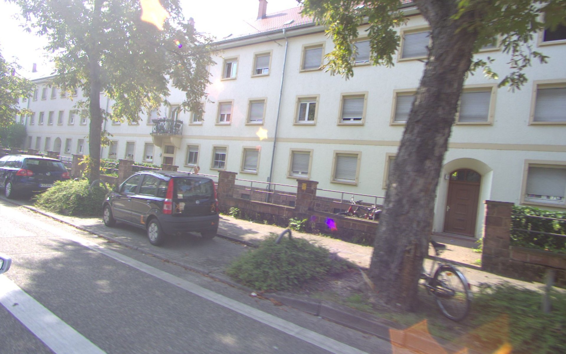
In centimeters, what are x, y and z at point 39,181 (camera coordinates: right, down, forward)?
(-805, -10, 957)

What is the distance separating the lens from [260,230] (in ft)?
28.6

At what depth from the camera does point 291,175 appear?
1704cm

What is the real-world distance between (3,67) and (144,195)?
1332 centimetres

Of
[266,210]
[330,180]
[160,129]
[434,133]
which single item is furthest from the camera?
[160,129]

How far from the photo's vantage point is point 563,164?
10820 millimetres

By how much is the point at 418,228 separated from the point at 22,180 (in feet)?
39.6

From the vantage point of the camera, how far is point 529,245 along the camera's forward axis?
22.2 ft

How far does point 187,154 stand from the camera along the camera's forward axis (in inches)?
856

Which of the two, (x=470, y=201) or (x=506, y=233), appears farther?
(x=470, y=201)

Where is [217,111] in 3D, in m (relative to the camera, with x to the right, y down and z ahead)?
(-4.63, -4.94, 20.30)

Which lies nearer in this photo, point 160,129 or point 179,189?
point 179,189

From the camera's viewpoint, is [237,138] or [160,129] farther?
[160,129]

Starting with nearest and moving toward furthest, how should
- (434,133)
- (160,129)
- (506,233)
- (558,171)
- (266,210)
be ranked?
(434,133) < (506,233) < (266,210) < (558,171) < (160,129)

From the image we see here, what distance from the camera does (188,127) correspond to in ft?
71.3

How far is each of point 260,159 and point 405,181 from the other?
1454 cm

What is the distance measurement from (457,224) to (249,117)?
1309cm

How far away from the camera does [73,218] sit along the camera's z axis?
8.00m

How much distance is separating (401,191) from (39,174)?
38.6ft

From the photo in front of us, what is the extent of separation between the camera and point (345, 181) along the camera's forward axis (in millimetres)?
15364

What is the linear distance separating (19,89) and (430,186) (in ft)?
67.2

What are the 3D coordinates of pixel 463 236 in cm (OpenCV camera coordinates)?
(791, 220, 1282)

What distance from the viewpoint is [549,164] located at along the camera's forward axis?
11.1 m
